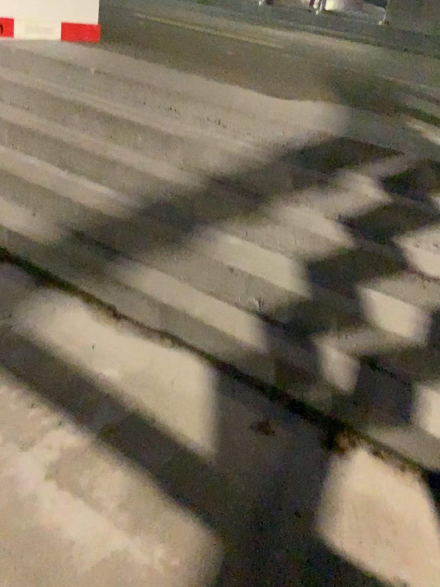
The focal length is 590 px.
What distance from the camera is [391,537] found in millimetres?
1864

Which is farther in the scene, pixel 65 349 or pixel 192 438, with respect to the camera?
pixel 65 349

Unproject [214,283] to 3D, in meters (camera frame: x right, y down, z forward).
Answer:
(-0.02, -0.05, 2.66)

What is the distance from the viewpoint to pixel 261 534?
5.87 feet

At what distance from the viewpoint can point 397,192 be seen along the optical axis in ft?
9.30

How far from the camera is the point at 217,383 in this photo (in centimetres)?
239

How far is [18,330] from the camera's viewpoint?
2453 mm

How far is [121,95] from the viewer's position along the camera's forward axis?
3.72 meters

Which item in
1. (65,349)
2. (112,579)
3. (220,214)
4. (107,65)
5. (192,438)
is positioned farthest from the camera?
(107,65)

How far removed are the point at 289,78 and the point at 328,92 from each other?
380mm

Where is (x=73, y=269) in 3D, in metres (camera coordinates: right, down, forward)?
(-0.71, -0.12, 2.84)

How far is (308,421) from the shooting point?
2.25 metres

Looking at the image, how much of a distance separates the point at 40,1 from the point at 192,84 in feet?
5.92

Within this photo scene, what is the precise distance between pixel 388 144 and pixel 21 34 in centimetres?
307

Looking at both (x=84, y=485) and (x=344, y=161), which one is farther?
(x=344, y=161)

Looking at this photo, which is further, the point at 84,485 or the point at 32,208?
the point at 32,208

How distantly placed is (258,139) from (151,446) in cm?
188

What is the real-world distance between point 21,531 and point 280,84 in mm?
3894

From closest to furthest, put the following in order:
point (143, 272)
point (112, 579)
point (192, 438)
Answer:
point (112, 579) → point (192, 438) → point (143, 272)

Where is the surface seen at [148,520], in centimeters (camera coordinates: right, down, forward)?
(-21, 67, 176)

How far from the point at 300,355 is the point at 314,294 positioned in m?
0.31

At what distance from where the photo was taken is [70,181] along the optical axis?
326 centimetres

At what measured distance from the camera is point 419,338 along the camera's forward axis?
235 centimetres
